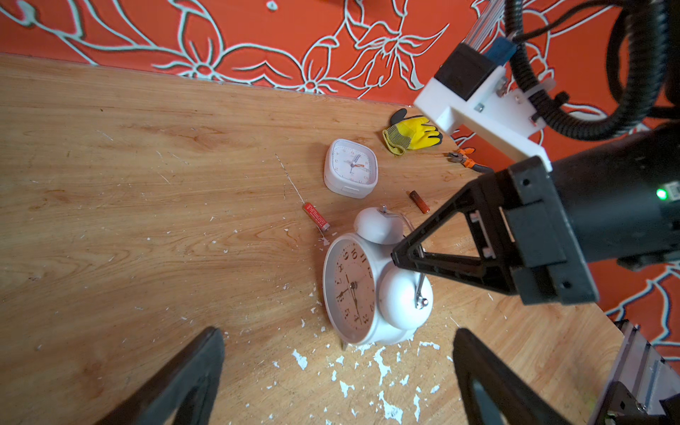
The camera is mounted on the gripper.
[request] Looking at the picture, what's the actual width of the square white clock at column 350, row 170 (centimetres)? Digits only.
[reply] 9.4
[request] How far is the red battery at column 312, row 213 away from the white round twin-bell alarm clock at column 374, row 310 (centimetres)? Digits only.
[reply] 17.7
